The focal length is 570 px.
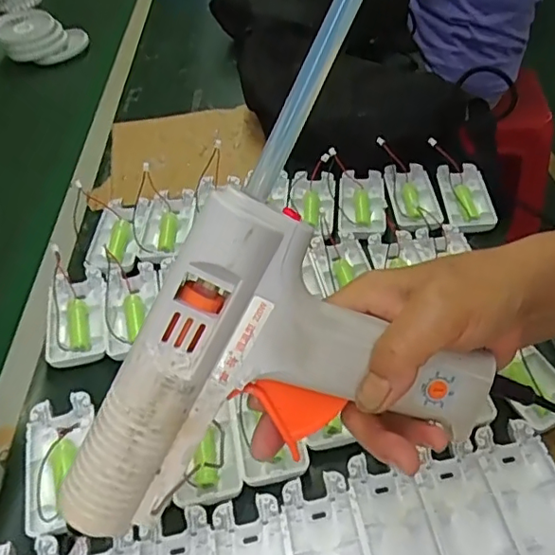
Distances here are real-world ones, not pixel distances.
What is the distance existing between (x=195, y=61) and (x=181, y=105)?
0.272 ft

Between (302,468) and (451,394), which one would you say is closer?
(451,394)

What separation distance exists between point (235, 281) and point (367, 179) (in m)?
0.35

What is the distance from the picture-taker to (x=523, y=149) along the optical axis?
1.09m

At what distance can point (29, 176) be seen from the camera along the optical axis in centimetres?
64.2

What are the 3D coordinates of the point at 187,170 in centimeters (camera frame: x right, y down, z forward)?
(-9.5, -11.4, 60.5)

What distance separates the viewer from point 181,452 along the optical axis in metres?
0.27

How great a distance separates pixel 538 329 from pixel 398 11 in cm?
57.5

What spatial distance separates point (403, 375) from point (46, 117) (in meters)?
0.61

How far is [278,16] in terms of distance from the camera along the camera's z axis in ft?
2.34

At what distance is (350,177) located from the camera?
0.57 meters

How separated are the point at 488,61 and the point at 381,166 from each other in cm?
54.8

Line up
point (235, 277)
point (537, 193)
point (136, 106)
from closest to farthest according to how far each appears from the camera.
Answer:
point (235, 277), point (136, 106), point (537, 193)

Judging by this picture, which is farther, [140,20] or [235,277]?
[140,20]

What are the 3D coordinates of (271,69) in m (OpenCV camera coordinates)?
(-0.006, -0.216, 0.581)

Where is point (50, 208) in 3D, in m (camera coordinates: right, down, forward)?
(-0.238, -0.073, 0.614)

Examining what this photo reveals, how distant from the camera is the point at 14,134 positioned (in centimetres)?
68.5

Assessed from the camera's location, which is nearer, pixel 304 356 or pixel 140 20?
pixel 304 356

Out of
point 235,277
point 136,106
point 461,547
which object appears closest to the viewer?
point 235,277

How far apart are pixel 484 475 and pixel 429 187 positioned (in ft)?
0.92

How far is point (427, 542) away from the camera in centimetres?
35.4

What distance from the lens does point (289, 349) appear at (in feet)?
0.85

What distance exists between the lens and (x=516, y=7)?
0.94 m
